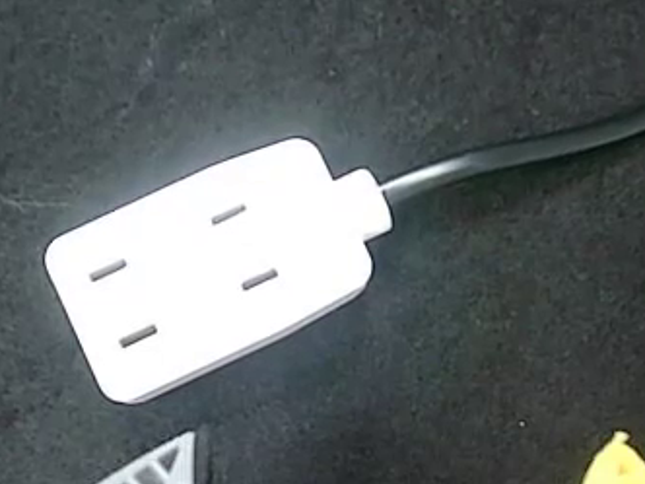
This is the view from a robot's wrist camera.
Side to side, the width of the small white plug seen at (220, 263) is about 0.030 metres.
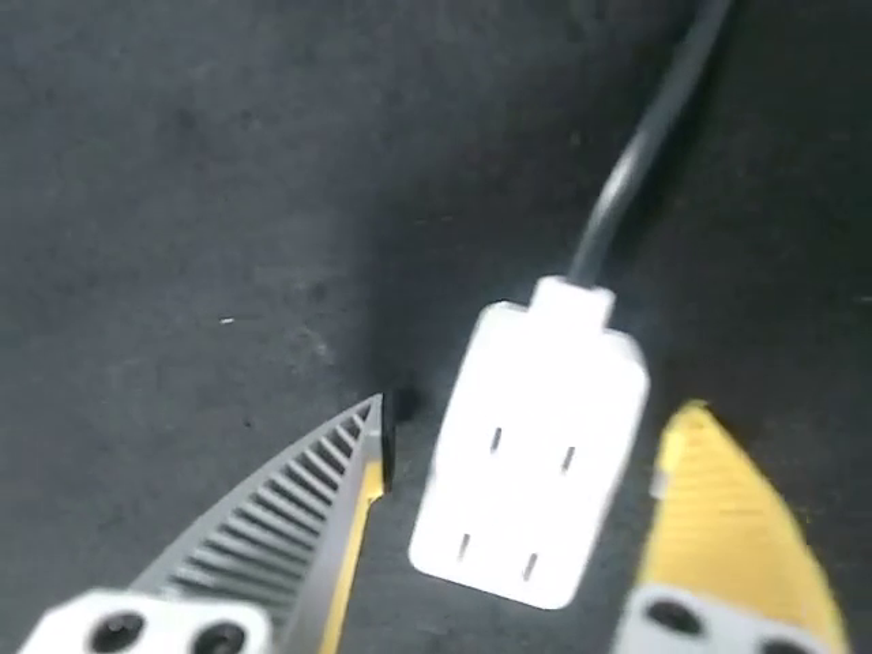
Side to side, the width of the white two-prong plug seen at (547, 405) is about 0.028 metres.
